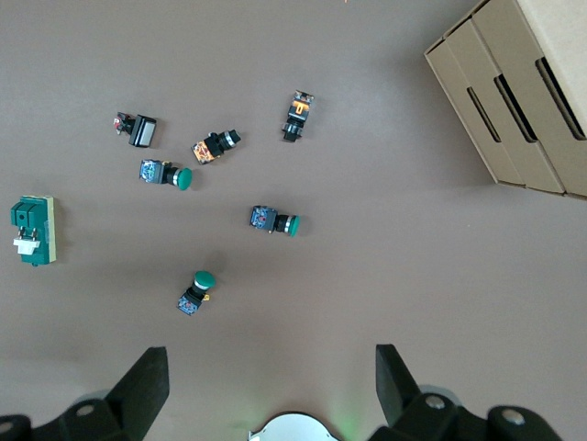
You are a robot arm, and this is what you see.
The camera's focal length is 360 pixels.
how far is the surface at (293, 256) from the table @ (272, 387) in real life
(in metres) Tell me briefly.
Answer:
~0.268 m
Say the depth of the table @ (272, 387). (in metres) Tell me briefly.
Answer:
Around 0.686 m.
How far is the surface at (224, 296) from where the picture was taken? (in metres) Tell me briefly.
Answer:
Roughly 0.653 m.
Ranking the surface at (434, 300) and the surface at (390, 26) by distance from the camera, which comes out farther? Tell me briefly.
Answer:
The surface at (434, 300).
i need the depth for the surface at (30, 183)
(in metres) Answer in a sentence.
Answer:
It's about 0.630 m away.
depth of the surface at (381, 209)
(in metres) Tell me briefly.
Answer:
Roughly 0.603 m from the viewpoint.
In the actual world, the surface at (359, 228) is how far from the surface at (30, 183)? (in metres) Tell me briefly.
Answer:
Approximately 0.590 m.
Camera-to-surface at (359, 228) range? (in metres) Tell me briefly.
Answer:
Depth: 0.612 m.
